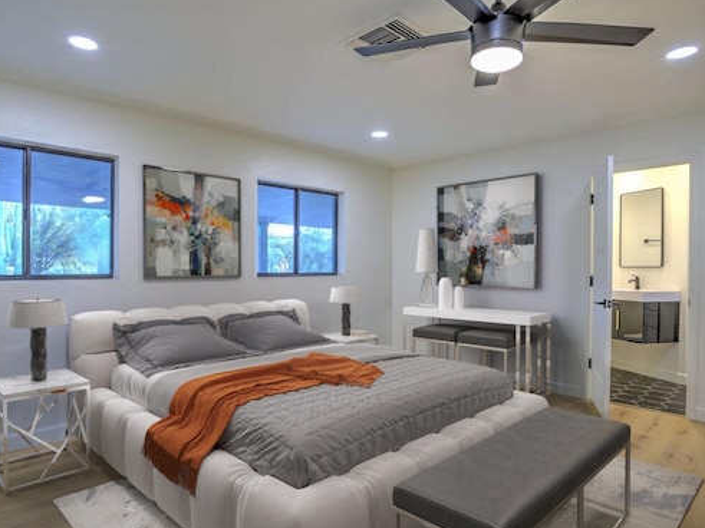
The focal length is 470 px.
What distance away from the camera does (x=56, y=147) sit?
327 centimetres

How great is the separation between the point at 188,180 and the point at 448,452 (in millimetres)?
3025

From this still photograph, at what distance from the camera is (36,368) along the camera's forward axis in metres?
2.74

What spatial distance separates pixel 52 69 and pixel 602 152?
4422mm

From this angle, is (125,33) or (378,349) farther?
(378,349)

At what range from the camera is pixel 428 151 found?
16.8ft

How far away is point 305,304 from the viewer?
4.60 meters

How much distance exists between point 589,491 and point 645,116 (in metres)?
3.04

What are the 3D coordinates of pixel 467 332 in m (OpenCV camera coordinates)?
(1.10, 0.66, 4.59)

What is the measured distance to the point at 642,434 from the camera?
3.63 meters

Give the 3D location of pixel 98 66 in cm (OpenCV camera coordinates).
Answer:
(-159, -123, 288)

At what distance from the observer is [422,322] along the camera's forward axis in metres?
5.62

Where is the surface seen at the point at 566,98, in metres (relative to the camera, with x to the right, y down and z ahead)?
(1.56, -1.22, 3.58)

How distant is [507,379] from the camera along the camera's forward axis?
2945 millimetres

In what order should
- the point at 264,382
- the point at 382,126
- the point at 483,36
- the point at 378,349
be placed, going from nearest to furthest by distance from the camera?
the point at 483,36 → the point at 264,382 → the point at 378,349 → the point at 382,126

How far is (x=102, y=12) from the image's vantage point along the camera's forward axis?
7.51 feet

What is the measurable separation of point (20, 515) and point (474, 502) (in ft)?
7.37

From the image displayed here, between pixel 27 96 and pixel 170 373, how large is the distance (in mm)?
2156

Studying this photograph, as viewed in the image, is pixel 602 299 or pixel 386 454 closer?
pixel 386 454

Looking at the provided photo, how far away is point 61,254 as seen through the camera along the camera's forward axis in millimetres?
3338

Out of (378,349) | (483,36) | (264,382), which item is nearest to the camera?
(483,36)

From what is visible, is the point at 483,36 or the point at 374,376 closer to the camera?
the point at 483,36

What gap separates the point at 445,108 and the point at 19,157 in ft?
10.3
